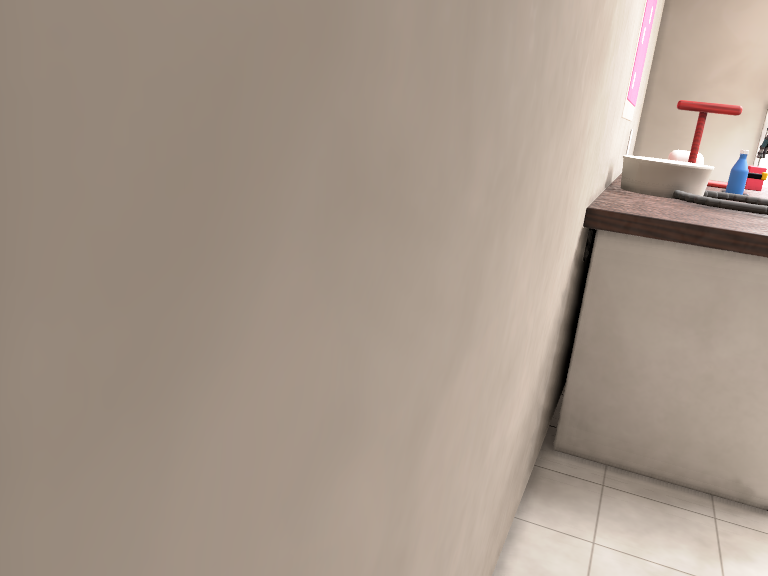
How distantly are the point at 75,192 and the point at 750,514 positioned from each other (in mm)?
2398

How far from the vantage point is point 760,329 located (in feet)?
6.63

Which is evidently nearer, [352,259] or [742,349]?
[352,259]

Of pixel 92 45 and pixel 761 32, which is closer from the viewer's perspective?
pixel 92 45

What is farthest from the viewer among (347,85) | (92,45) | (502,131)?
(502,131)

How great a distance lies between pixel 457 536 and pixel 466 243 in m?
0.56

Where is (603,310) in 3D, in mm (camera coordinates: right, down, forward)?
(731, 75, 2188)

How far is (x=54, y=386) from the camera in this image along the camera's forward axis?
0.22 m

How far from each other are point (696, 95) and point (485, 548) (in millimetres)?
4513

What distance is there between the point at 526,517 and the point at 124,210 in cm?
192.7

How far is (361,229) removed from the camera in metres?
0.44

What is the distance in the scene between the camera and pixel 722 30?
4.74 meters

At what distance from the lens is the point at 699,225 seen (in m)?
1.97

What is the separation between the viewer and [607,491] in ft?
7.02

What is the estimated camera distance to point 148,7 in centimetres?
22.5

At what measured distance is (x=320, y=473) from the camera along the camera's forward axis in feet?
1.50

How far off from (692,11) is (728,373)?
3727 millimetres

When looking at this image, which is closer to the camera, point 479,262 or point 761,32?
point 479,262

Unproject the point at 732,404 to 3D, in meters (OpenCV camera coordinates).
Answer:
(1.113, 0.372, 2.097)

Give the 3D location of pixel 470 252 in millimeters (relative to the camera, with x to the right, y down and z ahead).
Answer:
(97, -40, 739)

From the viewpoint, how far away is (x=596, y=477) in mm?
2216

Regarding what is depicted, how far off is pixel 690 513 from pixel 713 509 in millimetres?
98

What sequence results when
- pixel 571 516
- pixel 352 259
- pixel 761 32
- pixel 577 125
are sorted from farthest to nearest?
pixel 761 32, pixel 571 516, pixel 577 125, pixel 352 259
